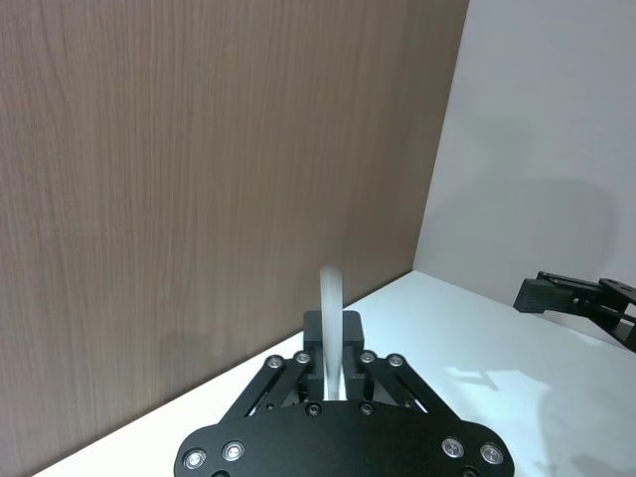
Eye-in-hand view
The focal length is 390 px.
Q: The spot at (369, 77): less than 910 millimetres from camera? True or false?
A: True.
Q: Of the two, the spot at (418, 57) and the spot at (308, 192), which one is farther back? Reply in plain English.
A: The spot at (418, 57) is the farther one.
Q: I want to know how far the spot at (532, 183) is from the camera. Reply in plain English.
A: Close to 677 millimetres.
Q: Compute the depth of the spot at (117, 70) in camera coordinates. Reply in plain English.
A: About 283 millimetres.
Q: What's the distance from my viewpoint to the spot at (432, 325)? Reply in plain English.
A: The depth is 653 millimetres.
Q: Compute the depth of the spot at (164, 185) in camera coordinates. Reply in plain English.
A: Around 342 millimetres.
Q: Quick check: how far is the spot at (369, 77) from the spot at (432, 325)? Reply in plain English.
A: It comes to 403 millimetres.
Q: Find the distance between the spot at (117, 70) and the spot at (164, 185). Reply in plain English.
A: Roughly 97 millimetres in a straight line.
